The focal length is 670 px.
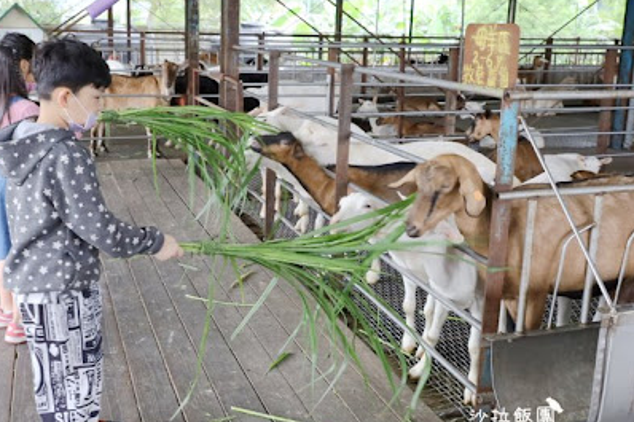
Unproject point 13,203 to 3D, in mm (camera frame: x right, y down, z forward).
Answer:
(-839, -21, 1807)

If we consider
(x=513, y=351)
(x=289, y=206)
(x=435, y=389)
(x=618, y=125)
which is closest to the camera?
(x=513, y=351)

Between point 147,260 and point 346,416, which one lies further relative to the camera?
point 147,260

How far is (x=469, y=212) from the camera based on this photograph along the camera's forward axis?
248 cm

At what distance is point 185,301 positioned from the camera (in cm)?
349

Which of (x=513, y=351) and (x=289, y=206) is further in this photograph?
(x=289, y=206)

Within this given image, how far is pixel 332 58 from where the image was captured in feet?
32.8

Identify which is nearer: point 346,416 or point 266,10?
point 346,416

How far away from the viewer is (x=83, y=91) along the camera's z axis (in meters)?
1.84

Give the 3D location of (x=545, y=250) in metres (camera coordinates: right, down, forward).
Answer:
(0.92, 0.16, 2.82)

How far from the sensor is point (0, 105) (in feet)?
8.44

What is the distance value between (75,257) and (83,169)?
26cm

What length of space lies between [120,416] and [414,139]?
144 inches

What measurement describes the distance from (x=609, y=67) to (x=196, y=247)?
6.53m

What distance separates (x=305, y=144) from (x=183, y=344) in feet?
6.42

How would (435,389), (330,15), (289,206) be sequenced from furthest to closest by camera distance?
(330,15), (289,206), (435,389)

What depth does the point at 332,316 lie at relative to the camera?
6.67ft

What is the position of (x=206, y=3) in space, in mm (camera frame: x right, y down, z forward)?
(-4659, -8714, 27523)

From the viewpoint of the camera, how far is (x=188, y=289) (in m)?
3.66

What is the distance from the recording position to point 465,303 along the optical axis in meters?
3.04

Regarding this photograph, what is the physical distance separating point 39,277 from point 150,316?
5.11 ft

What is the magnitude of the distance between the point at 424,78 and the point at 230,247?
1.29 m

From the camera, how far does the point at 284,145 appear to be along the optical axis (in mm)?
4033
